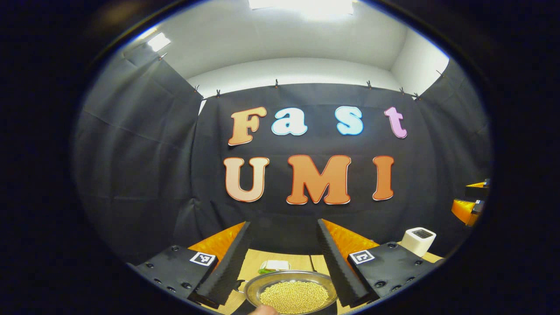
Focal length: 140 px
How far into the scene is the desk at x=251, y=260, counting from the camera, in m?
0.541 meters.
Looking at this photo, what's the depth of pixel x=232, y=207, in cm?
80.2 centimeters.
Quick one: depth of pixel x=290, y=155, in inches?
32.2 inches.
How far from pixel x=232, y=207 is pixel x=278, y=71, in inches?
107.4 inches.
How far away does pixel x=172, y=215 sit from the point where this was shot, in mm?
592 millimeters.
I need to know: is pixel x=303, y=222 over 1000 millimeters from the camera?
No.
